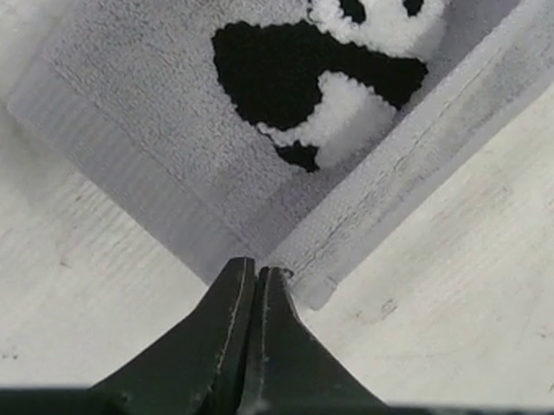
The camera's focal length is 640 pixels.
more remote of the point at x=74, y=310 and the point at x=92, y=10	point at x=74, y=310
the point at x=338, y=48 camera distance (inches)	7.3
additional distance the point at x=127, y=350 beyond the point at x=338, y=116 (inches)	1.2
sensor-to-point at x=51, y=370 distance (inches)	8.5
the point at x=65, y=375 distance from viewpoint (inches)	8.6
